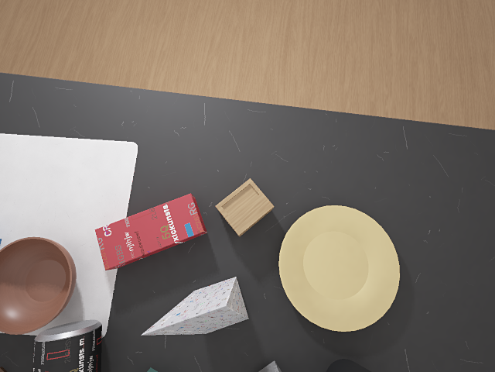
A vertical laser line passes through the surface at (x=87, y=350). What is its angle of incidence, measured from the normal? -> 65°
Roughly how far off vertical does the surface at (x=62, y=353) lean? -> 68°
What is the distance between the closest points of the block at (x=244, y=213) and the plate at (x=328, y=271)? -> 3.5 cm
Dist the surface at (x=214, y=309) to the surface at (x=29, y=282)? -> 32.4 cm
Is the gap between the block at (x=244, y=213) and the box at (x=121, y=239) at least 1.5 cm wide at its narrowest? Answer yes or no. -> Yes
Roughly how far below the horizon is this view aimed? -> 77°
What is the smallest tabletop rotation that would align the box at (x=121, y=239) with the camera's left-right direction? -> 21°
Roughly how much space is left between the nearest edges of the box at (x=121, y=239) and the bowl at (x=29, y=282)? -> 3.5 cm
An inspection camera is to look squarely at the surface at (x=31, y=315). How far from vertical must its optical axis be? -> 38°
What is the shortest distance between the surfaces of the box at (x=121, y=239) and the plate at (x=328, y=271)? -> 10.3 cm
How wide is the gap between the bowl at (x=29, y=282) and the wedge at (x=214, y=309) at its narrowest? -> 14.4 cm
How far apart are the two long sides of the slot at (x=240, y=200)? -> 1.9 cm
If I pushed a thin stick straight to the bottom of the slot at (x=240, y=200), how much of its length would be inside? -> 0.3 cm
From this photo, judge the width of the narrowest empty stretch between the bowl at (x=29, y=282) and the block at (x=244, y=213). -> 19.2 cm
